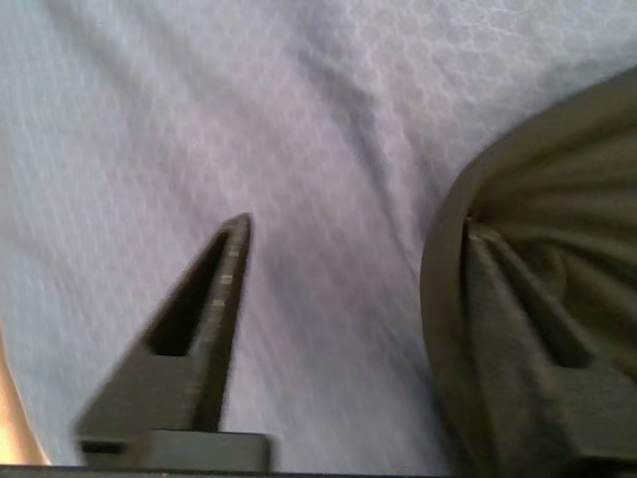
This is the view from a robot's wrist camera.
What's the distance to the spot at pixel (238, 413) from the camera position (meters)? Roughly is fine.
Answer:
That's 0.15 meters.
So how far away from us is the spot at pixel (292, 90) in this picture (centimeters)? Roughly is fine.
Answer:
16 centimeters from the camera.
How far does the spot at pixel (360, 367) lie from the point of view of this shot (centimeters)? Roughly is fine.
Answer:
Roughly 14 centimeters from the viewpoint.
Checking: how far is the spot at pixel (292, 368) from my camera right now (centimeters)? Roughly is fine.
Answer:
14 centimeters or so.
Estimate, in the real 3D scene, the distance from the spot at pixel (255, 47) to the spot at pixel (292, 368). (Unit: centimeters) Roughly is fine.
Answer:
Around 12 centimeters, point to point.
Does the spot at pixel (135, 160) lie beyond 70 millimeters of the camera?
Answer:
Yes
